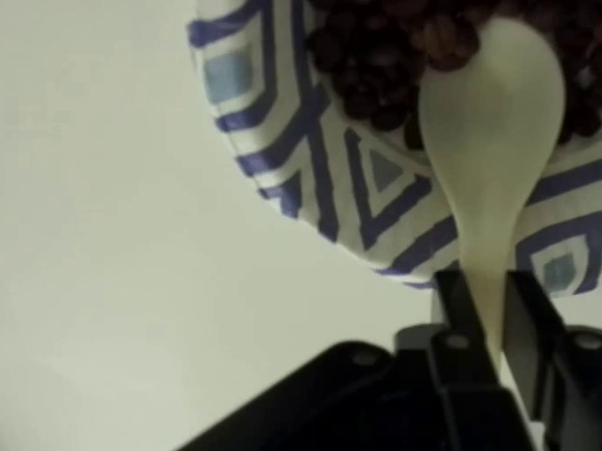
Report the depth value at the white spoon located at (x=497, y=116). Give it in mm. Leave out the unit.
158
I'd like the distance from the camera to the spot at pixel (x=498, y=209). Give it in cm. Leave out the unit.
15.8
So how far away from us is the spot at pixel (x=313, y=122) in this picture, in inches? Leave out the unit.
6.2
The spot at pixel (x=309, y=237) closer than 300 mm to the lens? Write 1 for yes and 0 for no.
1
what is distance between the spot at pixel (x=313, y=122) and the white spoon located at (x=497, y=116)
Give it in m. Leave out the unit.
0.046
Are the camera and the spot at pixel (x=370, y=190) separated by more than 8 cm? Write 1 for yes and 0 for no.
1
